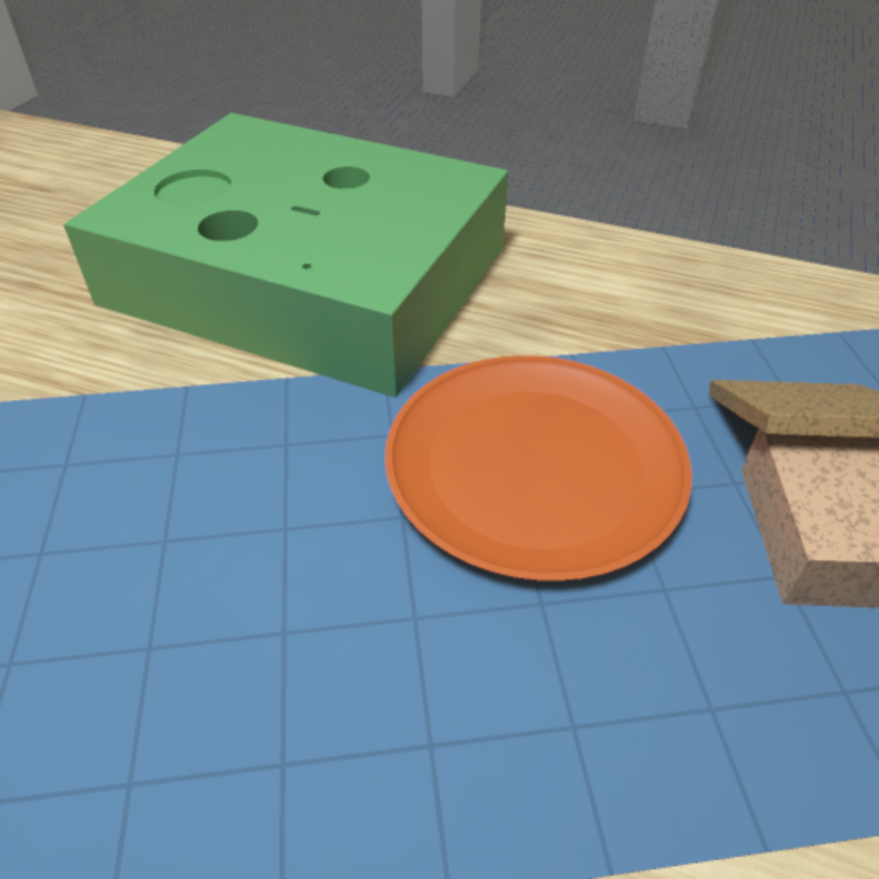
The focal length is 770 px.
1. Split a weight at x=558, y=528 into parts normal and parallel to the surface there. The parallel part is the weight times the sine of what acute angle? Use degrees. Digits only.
0
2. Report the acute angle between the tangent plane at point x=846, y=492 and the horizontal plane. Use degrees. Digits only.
0
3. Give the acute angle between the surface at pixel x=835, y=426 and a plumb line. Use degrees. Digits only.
31
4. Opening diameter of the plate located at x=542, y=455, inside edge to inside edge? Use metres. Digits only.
0.12
